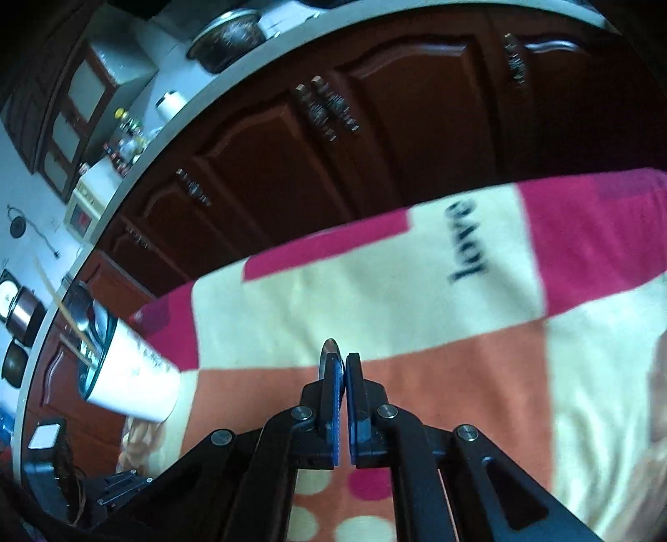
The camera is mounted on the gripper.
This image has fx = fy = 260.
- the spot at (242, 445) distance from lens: 7 centimetres
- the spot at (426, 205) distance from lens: 17 centimetres
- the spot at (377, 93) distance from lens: 38 centimetres
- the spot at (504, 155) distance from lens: 43 centimetres
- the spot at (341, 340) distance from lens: 19 centimetres
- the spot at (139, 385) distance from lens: 22 centimetres
